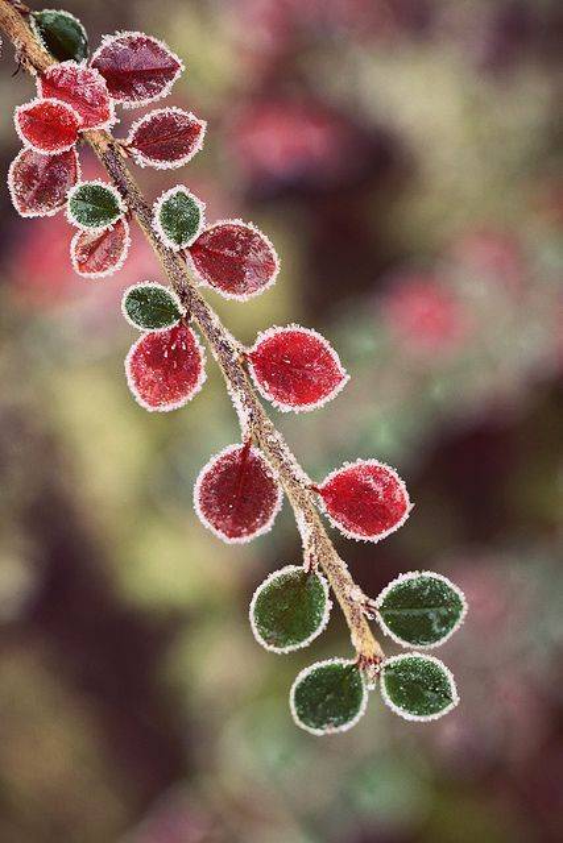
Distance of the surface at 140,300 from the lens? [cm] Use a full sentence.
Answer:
From the viewpoint of this photo, the surface at 140,300 is 13.5 cm away.
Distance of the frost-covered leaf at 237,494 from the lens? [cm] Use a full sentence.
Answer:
From the viewpoint of this photo, the frost-covered leaf at 237,494 is 13.4 cm away.
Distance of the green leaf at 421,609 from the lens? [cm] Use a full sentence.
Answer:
From the viewpoint of this photo, the green leaf at 421,609 is 13.3 cm away.
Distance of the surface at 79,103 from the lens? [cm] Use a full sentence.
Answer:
From the viewpoint of this photo, the surface at 79,103 is 13.3 cm away.
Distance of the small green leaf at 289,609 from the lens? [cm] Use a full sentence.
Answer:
From the viewpoint of this photo, the small green leaf at 289,609 is 13.2 cm away.
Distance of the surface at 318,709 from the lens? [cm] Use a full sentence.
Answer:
From the viewpoint of this photo, the surface at 318,709 is 13.1 cm away.
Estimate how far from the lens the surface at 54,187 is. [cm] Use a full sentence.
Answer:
Relative to the camera, the surface at 54,187 sits at a depth of 13.9 cm.
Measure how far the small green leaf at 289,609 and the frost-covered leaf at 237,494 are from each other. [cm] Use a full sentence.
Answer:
Going straight from the small green leaf at 289,609 to the frost-covered leaf at 237,494 covers 1.3 cm.
